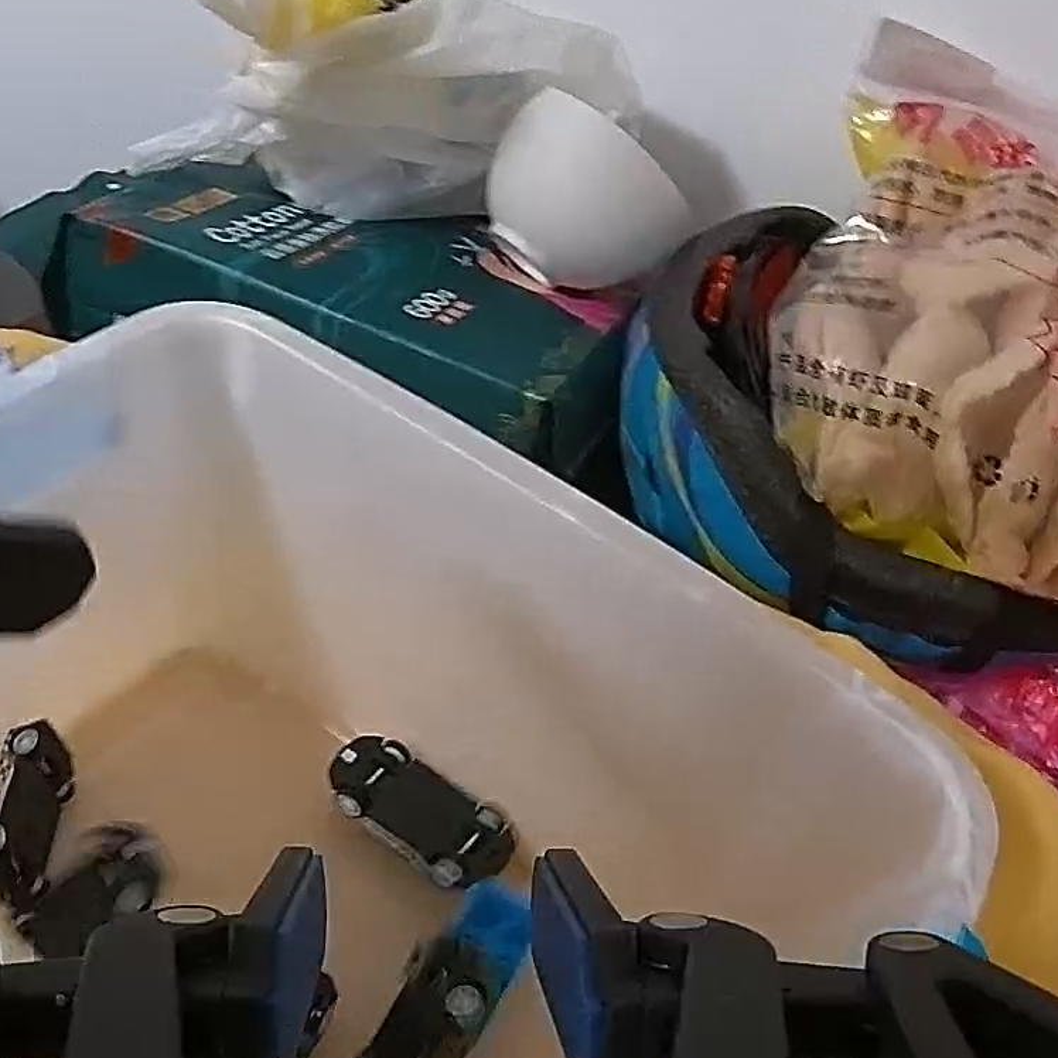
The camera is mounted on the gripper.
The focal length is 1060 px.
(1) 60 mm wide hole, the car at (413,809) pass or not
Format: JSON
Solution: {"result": true}
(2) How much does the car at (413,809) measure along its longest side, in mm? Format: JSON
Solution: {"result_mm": 64}
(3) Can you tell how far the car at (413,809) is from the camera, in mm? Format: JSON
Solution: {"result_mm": 330}
